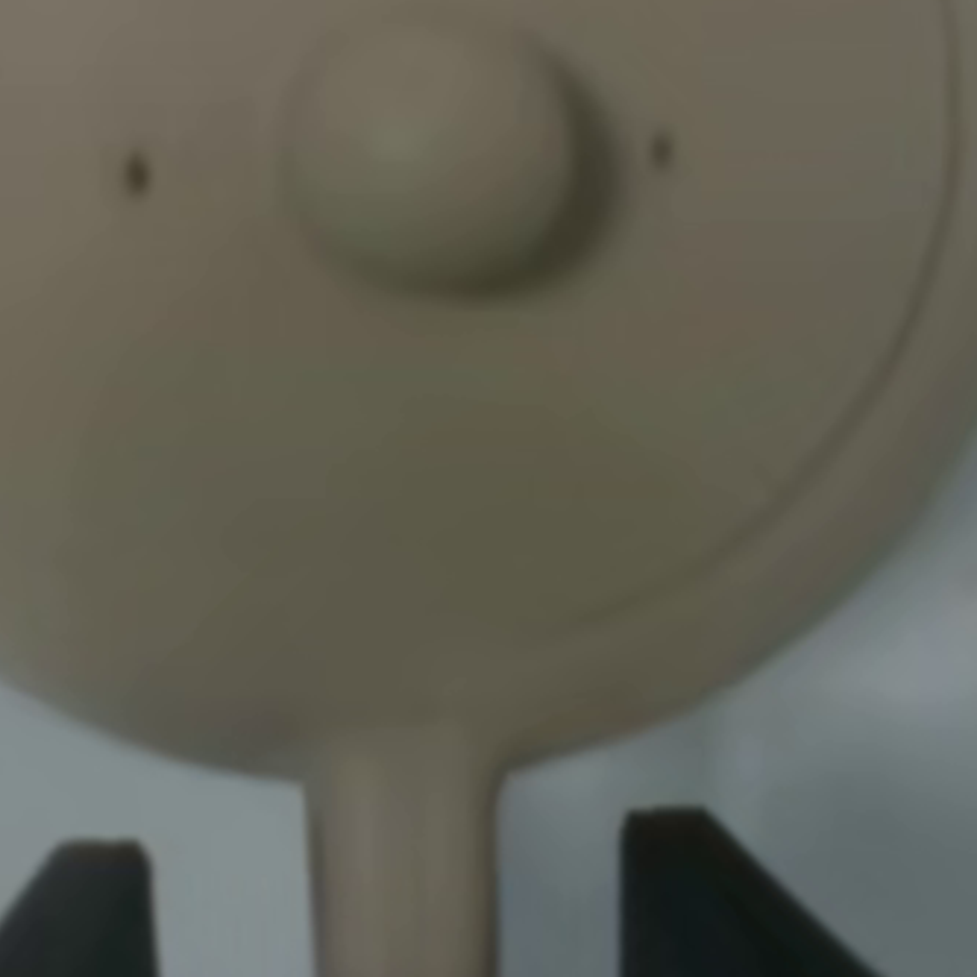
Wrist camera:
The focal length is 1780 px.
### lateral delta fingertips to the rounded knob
right: 0.3 cm

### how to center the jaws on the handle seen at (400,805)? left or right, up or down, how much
right: 0.2 cm, then up: 0.8 cm

